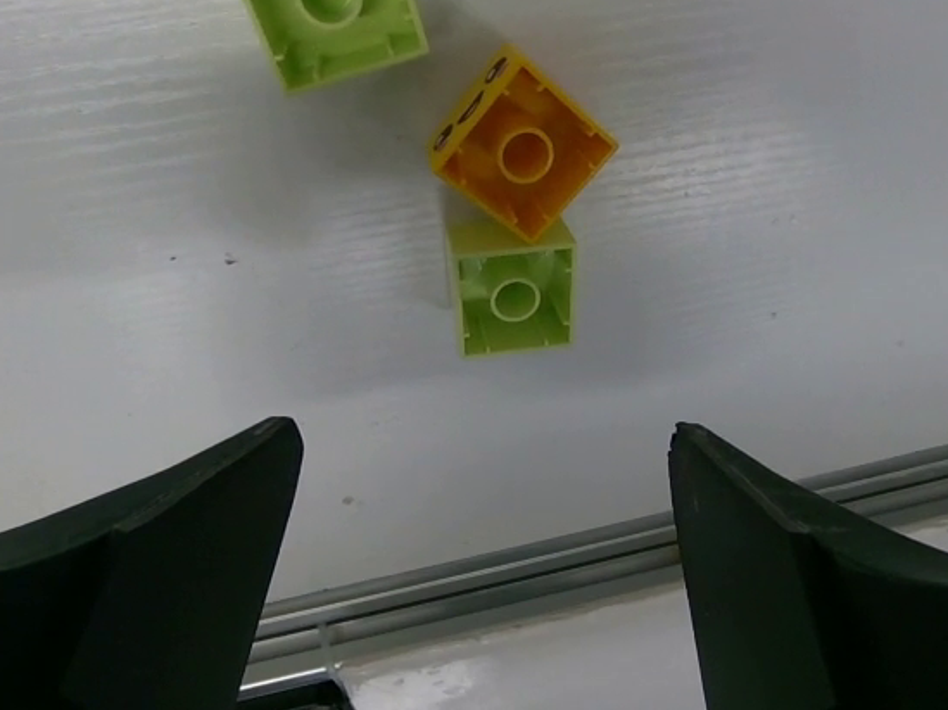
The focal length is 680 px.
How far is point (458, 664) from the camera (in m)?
0.30
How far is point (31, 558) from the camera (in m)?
0.07
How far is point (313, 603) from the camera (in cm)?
26.5
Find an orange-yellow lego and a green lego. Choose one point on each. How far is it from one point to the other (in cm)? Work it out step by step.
Orange-yellow lego: at (518, 145), depth ≈ 16.1 cm
Green lego: at (334, 7), depth ≈ 13.3 cm
Difference in the image plane ≈ 4.2 cm
Depth difference = 16.1 - 13.3 = 2.8 cm
Total distance = √(difference in the image plane² + depth difference²) = √(4.2² + 2.8²) = 5.0 cm
